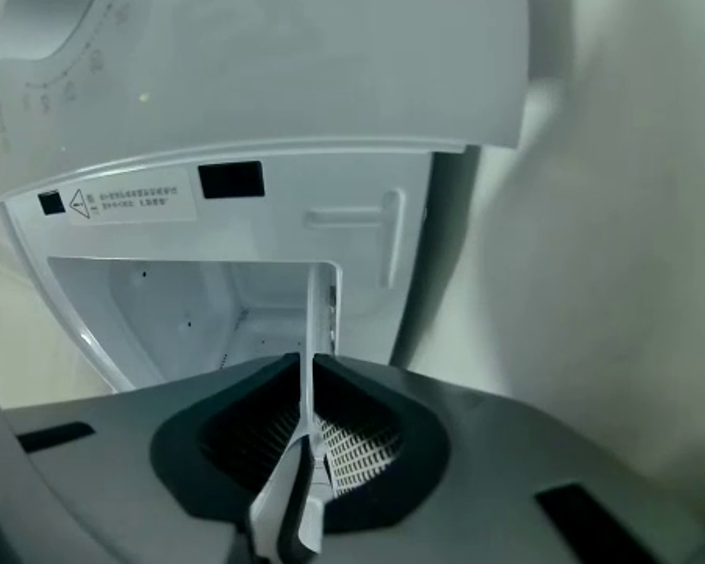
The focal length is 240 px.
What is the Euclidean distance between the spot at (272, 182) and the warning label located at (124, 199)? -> About 2.3in
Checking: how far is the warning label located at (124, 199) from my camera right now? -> About 2.3in
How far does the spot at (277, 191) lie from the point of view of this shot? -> About 2.6in
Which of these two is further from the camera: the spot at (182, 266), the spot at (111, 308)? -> The spot at (182, 266)
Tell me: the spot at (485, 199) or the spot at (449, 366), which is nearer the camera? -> The spot at (485, 199)
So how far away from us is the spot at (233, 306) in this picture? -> About 15.7in
